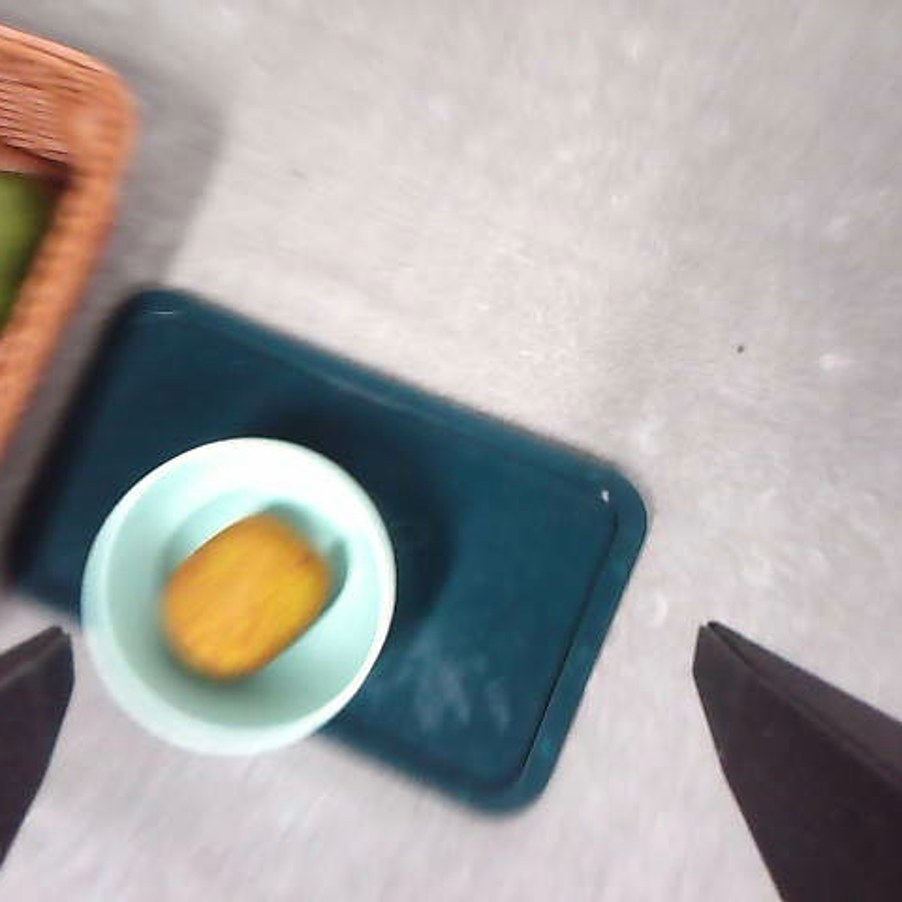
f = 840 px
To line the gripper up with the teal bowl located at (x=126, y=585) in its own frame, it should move 11 cm to the left and 11 cm down.
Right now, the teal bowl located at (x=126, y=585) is 25 cm from the gripper tips.
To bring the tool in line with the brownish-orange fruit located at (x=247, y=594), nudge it left.
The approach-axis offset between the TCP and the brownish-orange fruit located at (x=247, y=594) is 20 cm.
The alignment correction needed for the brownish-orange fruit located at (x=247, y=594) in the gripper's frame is 6 cm to the left and 11 cm down.
